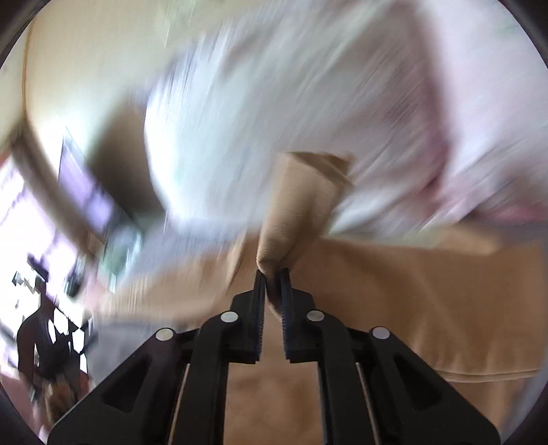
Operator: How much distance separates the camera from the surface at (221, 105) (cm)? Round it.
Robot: 23
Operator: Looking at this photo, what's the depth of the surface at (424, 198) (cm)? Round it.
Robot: 23
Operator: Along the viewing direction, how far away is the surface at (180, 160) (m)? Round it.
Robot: 0.30
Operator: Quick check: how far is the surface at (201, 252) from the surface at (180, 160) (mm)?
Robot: 167
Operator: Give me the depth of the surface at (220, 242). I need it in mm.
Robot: 366
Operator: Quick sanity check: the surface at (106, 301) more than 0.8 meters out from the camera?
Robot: No
